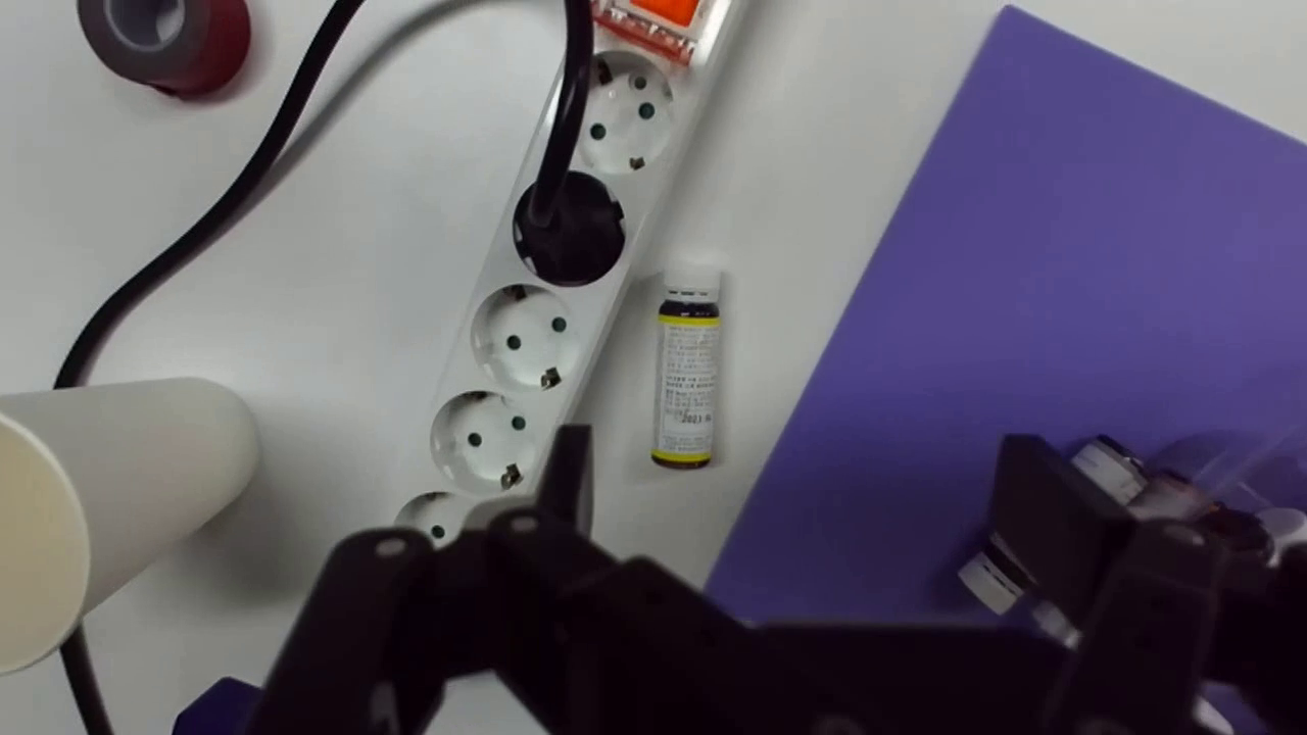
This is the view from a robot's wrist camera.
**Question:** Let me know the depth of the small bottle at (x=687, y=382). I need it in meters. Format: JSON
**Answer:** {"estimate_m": 0.285}

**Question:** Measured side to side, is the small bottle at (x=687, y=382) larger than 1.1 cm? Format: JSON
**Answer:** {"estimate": true}

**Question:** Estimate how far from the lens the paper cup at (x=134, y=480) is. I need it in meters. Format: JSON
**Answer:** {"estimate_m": 0.248}

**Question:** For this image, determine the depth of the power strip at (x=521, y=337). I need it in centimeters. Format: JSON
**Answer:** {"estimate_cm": 28.9}

